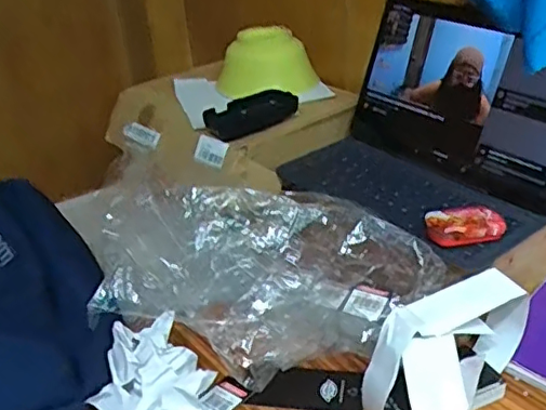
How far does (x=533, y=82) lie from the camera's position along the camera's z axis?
588 mm

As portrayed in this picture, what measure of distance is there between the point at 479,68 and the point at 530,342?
0.276 meters

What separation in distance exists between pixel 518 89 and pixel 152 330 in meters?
0.416

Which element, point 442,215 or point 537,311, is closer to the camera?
point 442,215

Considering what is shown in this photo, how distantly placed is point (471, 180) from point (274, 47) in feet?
1.069

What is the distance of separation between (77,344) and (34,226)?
0.579 ft

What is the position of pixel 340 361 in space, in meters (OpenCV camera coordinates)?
(0.063, 0.148, 0.590)

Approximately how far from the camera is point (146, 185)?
0.564 m

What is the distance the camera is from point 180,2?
1.158 meters

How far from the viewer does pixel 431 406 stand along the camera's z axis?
0.452m

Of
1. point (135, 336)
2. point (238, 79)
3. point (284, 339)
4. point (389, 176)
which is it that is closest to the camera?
point (284, 339)

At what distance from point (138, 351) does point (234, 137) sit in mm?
265

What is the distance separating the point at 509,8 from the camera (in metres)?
0.483

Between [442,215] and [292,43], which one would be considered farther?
[292,43]

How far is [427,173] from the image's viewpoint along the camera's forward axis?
66.3 cm

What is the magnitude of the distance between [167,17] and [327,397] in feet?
2.667

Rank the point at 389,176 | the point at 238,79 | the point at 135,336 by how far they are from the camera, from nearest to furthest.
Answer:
the point at 135,336 → the point at 389,176 → the point at 238,79

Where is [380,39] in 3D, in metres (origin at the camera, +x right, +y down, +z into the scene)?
(0.126, -0.194, 0.737)

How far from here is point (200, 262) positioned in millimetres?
568

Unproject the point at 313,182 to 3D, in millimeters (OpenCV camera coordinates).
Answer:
(44, -25, 685)

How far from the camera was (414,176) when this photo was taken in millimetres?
664

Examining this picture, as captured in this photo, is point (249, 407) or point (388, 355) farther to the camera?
point (249, 407)

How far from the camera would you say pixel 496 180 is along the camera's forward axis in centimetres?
61.8
